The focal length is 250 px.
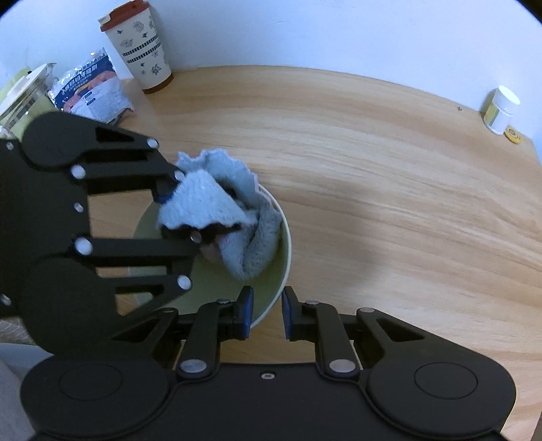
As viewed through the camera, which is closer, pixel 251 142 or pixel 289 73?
pixel 251 142

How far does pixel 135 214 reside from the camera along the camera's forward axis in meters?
0.263

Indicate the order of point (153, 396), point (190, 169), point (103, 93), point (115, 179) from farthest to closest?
point (103, 93) > point (190, 169) > point (115, 179) > point (153, 396)

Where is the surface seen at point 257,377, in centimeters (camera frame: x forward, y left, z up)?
(5.2, 0.3, -3.3)

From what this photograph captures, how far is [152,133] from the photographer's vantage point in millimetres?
322

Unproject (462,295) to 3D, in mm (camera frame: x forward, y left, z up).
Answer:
(177, -173, -56)

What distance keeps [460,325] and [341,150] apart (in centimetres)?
21.4

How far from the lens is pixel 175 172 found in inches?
5.81

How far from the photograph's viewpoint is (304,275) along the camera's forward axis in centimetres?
21.0

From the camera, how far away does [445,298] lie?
17.9 centimetres

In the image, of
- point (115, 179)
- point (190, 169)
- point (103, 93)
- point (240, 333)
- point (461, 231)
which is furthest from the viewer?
point (103, 93)

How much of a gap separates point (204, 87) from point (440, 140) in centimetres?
35.8

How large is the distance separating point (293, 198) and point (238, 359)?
0.154 meters

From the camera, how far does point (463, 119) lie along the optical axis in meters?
0.255

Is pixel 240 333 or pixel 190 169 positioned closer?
pixel 240 333

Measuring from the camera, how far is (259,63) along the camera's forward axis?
34.9 centimetres

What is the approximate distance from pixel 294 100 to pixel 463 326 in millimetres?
323

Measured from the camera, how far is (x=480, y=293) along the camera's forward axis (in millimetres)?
173

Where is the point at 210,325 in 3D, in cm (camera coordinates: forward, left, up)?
(8.0, 2.1, -3.1)

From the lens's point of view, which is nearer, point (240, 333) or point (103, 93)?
point (240, 333)

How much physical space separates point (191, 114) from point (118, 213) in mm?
174

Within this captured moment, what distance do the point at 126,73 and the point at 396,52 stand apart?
0.551 m

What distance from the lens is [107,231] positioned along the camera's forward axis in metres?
0.260
